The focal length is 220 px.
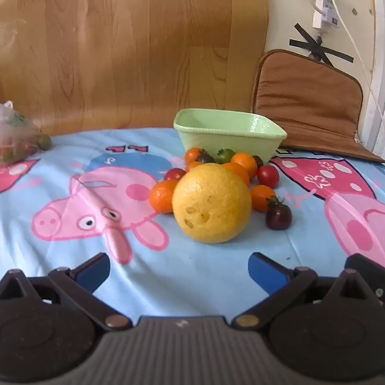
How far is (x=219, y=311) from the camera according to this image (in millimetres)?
140

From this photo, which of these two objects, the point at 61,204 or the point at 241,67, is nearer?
the point at 61,204

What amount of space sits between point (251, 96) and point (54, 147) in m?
0.471

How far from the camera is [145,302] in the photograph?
0.464 feet

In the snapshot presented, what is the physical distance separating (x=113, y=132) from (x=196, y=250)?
1.169 ft

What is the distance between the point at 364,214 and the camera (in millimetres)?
236

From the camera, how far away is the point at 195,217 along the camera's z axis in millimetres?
168

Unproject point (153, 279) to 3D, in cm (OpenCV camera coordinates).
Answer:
(-2.9, 6.6, 15.7)

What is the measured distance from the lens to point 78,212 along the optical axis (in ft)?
0.712

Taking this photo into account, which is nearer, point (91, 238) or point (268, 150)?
point (91, 238)

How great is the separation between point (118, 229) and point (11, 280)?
0.442ft

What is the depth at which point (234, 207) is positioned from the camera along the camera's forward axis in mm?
163

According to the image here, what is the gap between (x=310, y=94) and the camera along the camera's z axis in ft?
1.592

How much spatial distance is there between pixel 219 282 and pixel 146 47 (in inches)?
19.05

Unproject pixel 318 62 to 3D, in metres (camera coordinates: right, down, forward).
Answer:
(0.339, -0.348, 0.442)

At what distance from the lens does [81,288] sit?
71mm

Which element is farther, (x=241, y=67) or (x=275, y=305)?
(x=241, y=67)
